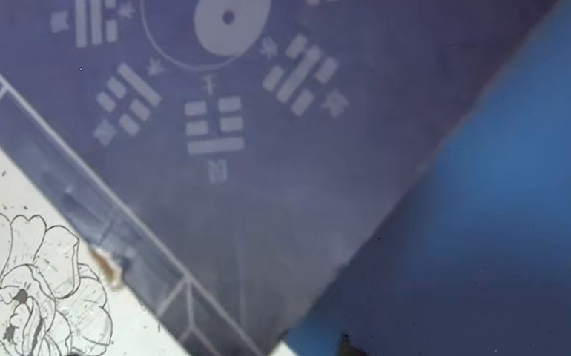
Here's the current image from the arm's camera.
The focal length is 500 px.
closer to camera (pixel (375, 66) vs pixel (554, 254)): pixel (375, 66)
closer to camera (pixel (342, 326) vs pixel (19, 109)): pixel (19, 109)
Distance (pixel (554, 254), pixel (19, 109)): 11.0 cm
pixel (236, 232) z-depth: 8.3 cm
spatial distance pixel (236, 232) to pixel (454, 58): 4.1 cm
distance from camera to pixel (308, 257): 8.1 cm
